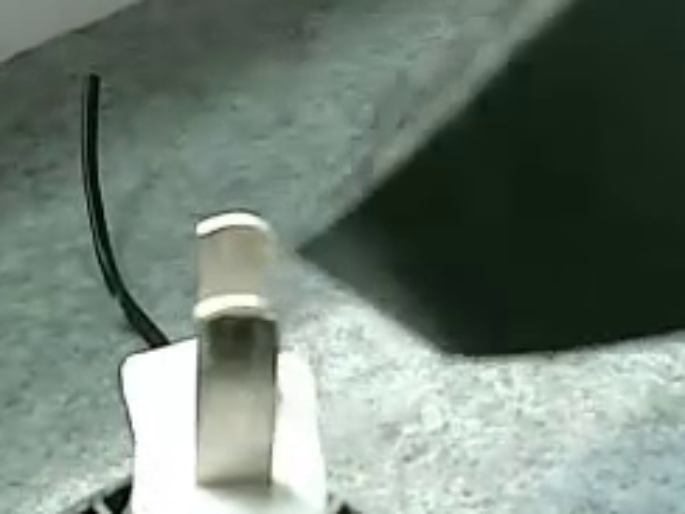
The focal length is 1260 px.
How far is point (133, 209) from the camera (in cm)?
41.7
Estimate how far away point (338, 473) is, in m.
0.302
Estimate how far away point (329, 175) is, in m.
0.415
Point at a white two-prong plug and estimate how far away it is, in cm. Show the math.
Position in the image: (231, 436)
Edges: (133, 509), (323, 488)
Apparent size = √((323 − 133)² + (509 − 488)²) = 191 px
Actual size ≈ 1.7 cm
Depth = focal length × actual size / apparent size = 1260 × 1.7 / 191 = 11.2 cm
